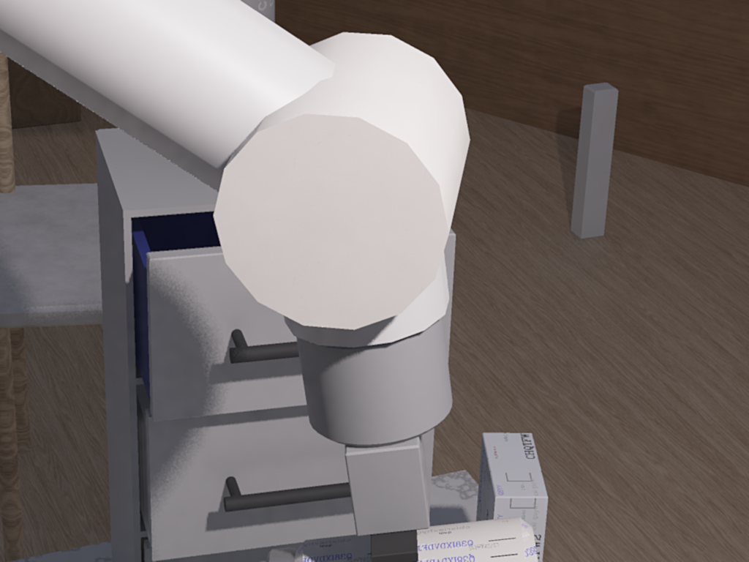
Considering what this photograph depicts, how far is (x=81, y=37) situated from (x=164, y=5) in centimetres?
3.9

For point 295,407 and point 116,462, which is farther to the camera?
point 116,462

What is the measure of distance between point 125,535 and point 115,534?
0.079 m

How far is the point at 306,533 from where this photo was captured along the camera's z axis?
1.332 meters

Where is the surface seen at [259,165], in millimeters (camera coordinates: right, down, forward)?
(-50, -50, 766)

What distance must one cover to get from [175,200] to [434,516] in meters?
0.510

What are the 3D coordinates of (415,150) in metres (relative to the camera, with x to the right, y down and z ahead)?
(0.018, -0.056, 0.756)

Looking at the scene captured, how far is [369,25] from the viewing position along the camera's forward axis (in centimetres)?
443.7

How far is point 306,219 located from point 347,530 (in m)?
0.607

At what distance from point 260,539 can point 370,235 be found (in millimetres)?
596

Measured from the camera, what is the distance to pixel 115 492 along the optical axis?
144.6 cm

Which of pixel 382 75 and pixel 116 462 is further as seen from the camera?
pixel 116 462

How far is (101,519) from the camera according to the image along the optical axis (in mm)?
2684

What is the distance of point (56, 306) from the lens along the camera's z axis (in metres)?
2.316

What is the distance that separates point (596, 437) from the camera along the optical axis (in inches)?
116.21

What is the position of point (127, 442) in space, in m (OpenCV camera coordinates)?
(-0.187, 0.122, 1.325)

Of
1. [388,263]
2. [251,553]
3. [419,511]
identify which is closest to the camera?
[388,263]

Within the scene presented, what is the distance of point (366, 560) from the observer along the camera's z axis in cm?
89.5

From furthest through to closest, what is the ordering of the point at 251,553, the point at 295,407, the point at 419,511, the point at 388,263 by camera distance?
the point at 251,553
the point at 295,407
the point at 419,511
the point at 388,263

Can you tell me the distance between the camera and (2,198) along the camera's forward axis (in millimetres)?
2622

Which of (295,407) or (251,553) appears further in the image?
(251,553)

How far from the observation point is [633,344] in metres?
3.255

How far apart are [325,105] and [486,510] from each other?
2.197 ft
